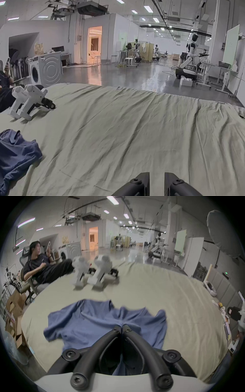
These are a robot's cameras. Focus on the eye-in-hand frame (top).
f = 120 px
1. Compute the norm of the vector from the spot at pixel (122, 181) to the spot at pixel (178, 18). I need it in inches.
308.1
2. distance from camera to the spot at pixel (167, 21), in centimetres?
608.6
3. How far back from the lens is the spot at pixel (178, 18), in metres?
5.716
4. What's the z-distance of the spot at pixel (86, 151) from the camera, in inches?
14.3
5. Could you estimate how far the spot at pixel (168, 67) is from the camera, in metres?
5.493
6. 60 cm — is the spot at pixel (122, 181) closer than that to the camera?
Yes
